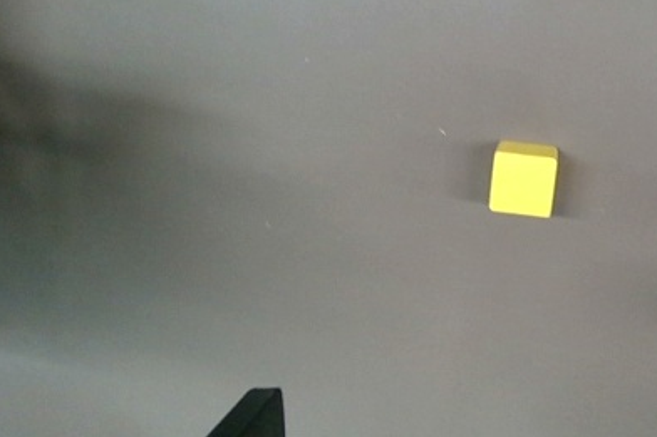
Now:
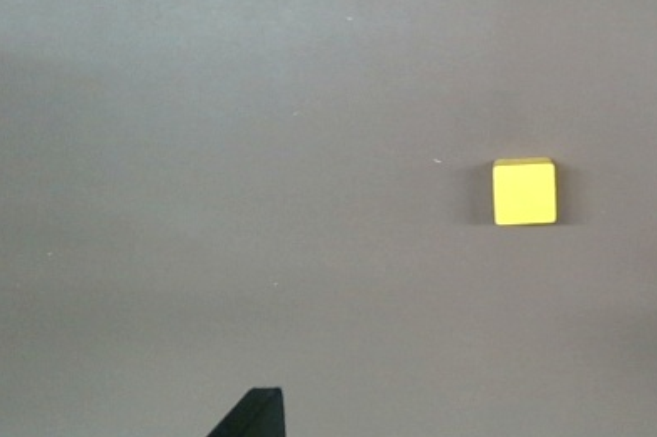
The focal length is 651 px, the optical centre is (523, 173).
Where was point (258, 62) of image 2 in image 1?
[275, 1]
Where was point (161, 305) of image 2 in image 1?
[156, 226]
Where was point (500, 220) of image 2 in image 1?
[494, 207]
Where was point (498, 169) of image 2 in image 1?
[500, 156]
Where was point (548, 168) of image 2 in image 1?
[551, 161]
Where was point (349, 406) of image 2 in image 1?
[324, 351]
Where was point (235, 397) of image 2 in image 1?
[217, 324]
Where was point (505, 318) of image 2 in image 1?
[487, 297]
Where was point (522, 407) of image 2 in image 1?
[490, 383]
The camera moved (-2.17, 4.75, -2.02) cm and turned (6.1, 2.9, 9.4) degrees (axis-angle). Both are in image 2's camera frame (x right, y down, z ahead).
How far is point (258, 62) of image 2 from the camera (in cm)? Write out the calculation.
Same point in image 1: (275, 1)
Lens distortion: small
Corrected for the turn = (275, 1) rotated by (-6.1, -2.9, -9.4) degrees = (222, 115)
Disparity in y = 115 - 62 = 53 px
Pixels from centre = 115 - 173 = -58 px
Depth = (focal length * move down - pixels from centre * move ahead) / disparity = (651 * 4.75 - (-58) * (-2.02)) / 53 = (3092.25 - 117.16) / 53 = 2975.09 / 53 = 56.1 cm
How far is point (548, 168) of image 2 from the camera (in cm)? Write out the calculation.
Same point in image 1: (551, 161)
Lens distortion: small
Corrected for the turn = (551, 161) rotated by (-6.1, -2.9, -9.4) degrees = (522, 228)
Disparity in y = 228 - 168 = 60 px
Pixels from centre = 228 - 173 = 55 px
Depth = (focal length * move down - pixels from centre * move ahead) / disparity = (651 * 4.75 - 55 * (-2.02)) / 60 = (3092.25 - (-111.1)) / 60 = 3203.35 / 60 = 53.4 cm
